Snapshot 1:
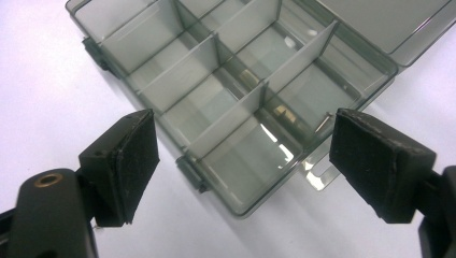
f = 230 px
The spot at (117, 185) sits 68 millimeters from the camera.
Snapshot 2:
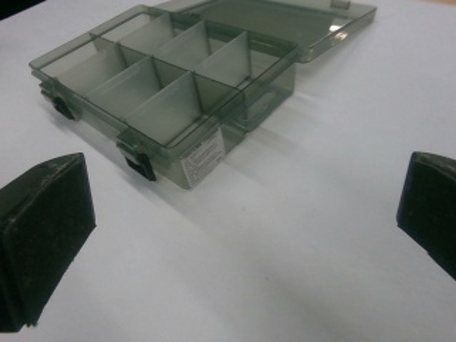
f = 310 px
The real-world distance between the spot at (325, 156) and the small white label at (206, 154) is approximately 79 millimeters.
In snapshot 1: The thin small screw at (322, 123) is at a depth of 172 millimeters.
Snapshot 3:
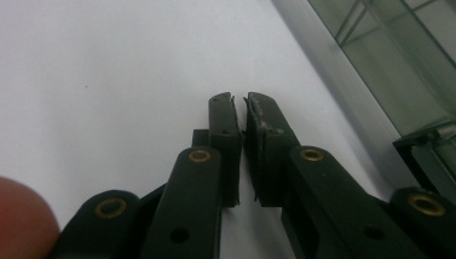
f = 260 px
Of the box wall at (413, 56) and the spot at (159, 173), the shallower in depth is the box wall at (413, 56).
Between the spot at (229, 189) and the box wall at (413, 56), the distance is 67 millimeters.
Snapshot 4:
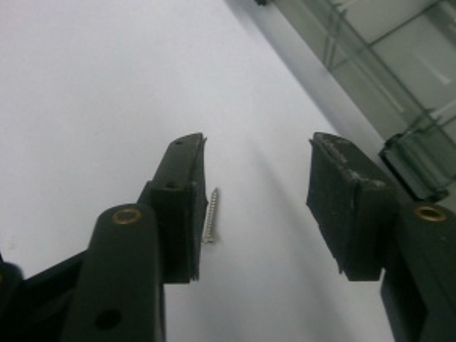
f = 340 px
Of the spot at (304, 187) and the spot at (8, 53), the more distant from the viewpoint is the spot at (8, 53).
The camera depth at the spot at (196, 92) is 165 millimeters.
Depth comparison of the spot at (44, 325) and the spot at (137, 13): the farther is the spot at (137, 13).
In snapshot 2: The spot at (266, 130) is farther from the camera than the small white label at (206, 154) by 35 millimeters.
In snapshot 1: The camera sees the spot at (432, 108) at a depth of 169 millimeters.
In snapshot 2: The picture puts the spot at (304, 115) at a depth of 235 millimeters.
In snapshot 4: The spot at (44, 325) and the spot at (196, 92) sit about 125 millimeters from each other.
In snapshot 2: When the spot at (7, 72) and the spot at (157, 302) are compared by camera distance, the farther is the spot at (7, 72).
